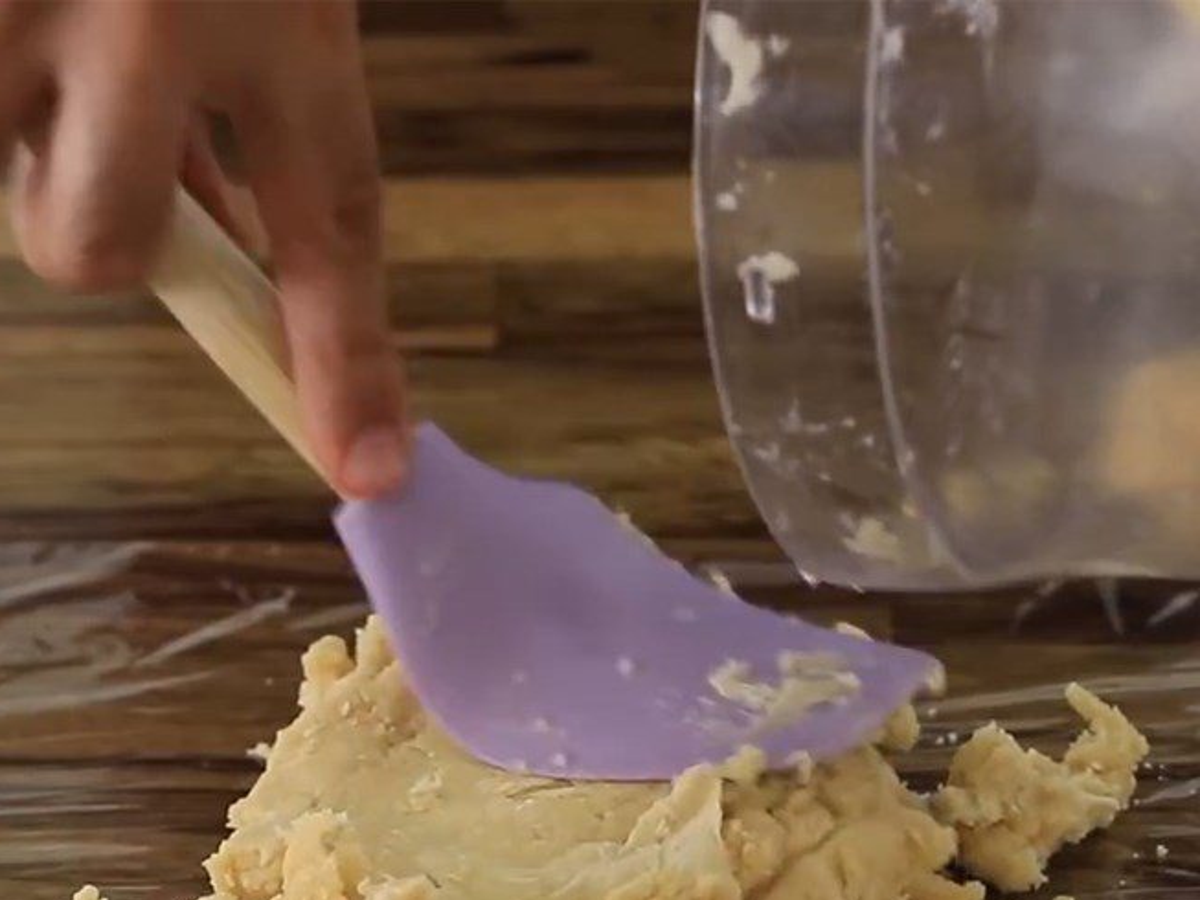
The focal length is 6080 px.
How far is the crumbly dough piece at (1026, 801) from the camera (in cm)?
93.2
